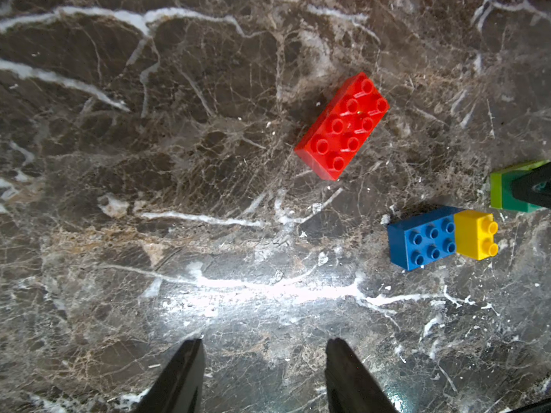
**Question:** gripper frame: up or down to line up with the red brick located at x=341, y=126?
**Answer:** up

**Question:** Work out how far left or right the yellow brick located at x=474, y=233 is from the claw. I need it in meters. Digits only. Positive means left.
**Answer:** -0.160

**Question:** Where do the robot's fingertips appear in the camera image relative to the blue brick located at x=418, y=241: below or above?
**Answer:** below

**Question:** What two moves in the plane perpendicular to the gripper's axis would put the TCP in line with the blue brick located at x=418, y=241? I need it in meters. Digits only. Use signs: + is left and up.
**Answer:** (-0.120, -0.027)

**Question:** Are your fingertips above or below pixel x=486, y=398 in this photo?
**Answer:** above

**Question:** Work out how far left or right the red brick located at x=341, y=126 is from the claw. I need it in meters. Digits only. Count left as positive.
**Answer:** -0.051

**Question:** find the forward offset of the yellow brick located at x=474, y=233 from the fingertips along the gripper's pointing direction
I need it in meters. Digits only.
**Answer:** 0.105

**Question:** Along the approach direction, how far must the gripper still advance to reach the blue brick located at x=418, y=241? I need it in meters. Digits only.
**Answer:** 0.106

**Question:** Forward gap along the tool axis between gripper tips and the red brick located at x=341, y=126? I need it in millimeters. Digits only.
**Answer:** 111

